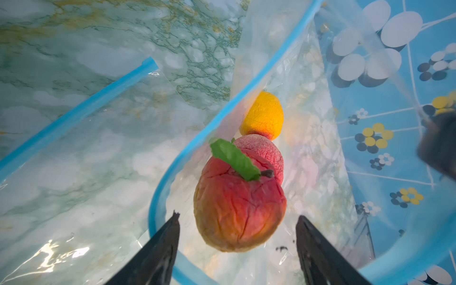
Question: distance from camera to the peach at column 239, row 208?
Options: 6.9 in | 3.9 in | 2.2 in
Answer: 3.9 in

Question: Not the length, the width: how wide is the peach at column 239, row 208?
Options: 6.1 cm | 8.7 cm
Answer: 6.1 cm

